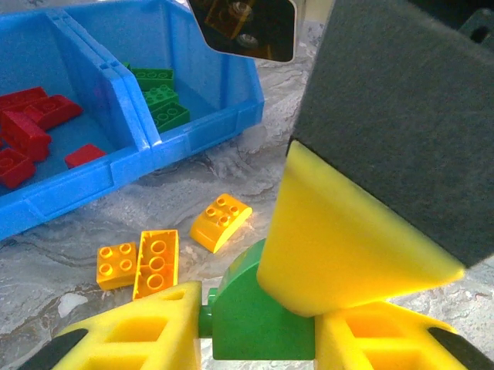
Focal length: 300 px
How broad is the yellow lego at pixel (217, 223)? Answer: 3.5 centimeters or so.
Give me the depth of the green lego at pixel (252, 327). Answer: 8.2 centimeters, roughly.
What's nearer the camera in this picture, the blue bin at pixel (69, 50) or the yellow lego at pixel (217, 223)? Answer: That would be the yellow lego.
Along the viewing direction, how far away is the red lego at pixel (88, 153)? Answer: 31.2 centimeters from the camera.
